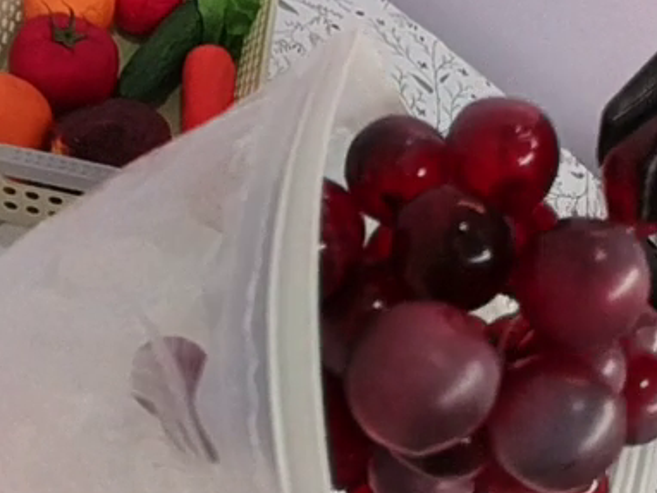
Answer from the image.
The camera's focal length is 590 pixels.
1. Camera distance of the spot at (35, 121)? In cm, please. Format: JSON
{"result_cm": 31.7}
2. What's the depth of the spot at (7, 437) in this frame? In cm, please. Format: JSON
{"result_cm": 26.4}
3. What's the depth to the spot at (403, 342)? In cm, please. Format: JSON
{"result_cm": 8.6}
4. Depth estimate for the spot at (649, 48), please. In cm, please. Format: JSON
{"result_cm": 60.1}
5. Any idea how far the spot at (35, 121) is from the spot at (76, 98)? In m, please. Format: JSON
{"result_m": 0.049}
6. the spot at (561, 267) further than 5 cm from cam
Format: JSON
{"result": true}
